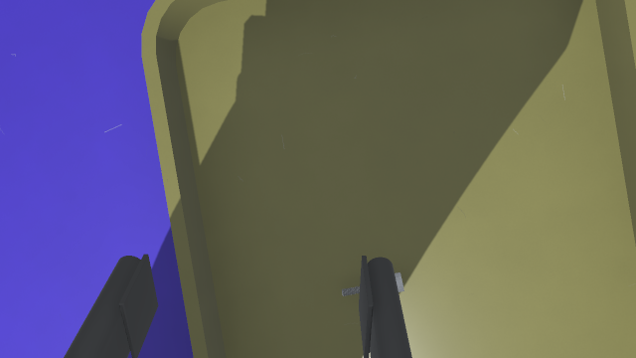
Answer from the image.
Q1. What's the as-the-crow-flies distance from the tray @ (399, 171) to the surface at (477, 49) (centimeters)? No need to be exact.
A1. 7

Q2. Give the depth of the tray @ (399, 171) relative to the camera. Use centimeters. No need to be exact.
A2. 25

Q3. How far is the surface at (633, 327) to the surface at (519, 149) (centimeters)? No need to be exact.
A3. 10

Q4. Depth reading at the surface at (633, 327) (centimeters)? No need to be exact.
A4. 24

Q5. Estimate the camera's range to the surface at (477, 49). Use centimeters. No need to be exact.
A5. 25

